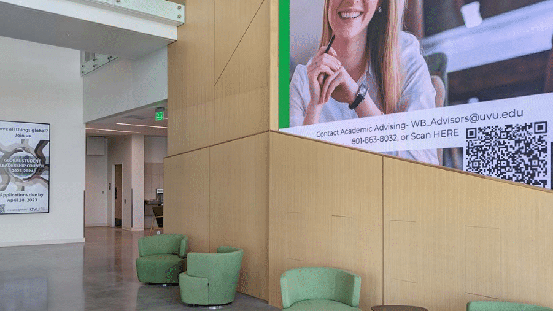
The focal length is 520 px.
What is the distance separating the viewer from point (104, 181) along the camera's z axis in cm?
1996

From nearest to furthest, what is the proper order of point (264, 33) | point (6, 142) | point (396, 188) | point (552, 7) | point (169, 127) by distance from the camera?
point (552, 7) < point (396, 188) < point (264, 33) < point (169, 127) < point (6, 142)

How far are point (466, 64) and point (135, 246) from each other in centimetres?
1092

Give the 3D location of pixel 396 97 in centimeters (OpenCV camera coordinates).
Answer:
(129, -62, 569)

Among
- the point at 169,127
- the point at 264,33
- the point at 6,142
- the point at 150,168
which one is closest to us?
the point at 264,33

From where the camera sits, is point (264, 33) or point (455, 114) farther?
point (264, 33)

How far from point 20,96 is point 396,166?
11.8m

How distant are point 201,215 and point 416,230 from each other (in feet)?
15.5

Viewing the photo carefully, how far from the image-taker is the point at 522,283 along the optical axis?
14.7 feet

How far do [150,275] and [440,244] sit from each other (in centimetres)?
514

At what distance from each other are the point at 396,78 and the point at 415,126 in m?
0.60

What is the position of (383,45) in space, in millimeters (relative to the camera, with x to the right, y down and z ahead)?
(1187, -1228, 5859)

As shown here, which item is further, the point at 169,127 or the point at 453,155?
the point at 169,127

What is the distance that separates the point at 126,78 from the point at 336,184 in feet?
24.9

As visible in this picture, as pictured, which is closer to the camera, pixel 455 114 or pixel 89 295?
pixel 455 114

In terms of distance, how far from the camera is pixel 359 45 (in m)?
6.18

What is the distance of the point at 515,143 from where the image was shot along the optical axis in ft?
15.2

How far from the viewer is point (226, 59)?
8.45m

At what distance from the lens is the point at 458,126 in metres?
5.08

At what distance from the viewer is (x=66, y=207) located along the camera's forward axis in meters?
14.6

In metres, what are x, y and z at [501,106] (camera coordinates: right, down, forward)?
(2.02, -0.44, 4.73)

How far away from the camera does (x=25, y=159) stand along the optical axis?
13995 mm

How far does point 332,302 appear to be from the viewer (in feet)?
18.5
